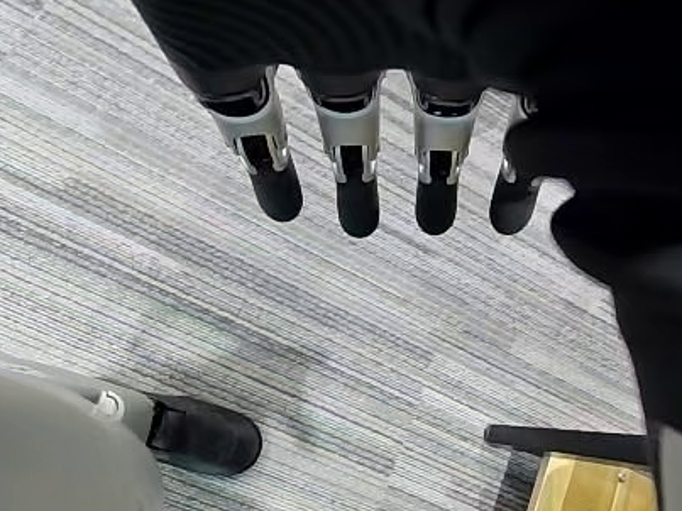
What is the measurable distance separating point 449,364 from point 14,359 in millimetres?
445

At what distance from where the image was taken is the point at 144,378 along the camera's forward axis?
540mm

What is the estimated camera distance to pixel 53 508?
0.17m

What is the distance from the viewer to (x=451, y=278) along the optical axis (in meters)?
0.65

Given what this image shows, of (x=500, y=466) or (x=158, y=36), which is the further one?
(x=500, y=466)

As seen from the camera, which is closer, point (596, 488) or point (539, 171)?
point (539, 171)

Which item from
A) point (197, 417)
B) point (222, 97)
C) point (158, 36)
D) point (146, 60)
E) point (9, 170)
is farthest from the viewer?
point (146, 60)

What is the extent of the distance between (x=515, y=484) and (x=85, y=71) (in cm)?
65.9

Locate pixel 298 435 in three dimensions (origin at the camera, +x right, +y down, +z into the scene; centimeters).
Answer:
(-4.6, 19.4, 55.4)

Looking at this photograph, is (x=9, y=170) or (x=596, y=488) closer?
(x=596, y=488)

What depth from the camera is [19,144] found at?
0.58 meters

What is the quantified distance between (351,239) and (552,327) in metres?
0.28

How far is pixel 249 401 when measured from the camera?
1.818 ft

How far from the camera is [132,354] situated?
1.785 ft

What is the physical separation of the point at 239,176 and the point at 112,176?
12.7 centimetres

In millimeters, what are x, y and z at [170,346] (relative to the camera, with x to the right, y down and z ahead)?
(-174, 94, 554)

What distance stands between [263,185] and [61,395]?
0.12 m

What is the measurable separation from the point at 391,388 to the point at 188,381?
0.22m

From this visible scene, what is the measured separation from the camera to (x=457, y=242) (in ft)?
2.17

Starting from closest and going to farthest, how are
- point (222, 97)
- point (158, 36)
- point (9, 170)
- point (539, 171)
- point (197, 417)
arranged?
point (539, 171) → point (158, 36) → point (222, 97) → point (197, 417) → point (9, 170)

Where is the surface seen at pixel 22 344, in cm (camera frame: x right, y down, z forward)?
(-30.1, 8.7, 52.8)

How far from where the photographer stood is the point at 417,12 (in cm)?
7.3

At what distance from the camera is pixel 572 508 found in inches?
19.58
